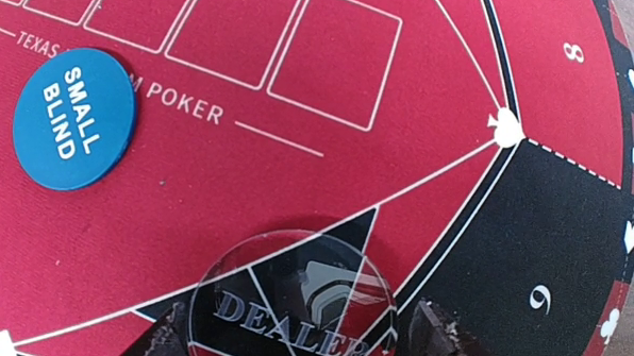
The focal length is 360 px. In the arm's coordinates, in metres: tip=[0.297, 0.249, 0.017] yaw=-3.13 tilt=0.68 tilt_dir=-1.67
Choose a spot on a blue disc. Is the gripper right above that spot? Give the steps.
Blue disc: pixel (74, 111)
Going straight down, the gripper lands at: (304, 327)
Offset right in the image ~ -0.074 m
Offset up in the image ~ 0.064 m
Image right, in the arm's axes = (cos(yaw), sin(yaw)) = (cos(-3.13), sin(-3.13)) = (-1.000, -0.012)
Image up, in the arm's axes = (-sin(yaw), cos(yaw)) = (0.012, -1.000)
Move = offset right * image right + offset up * image up = -0.074 * (-1.000, -0.012) + 0.064 * (0.012, -1.000) = (0.075, -0.063) m
Goal = tip + move = (0.297, 0.249) + (0.075, -0.063) = (0.372, 0.186) m
Distance to move = sqrt(0.075**2 + (-0.063)**2) = 0.098 m
Lined up (within 0.02 m)? 0.098 >= 0.02, so no
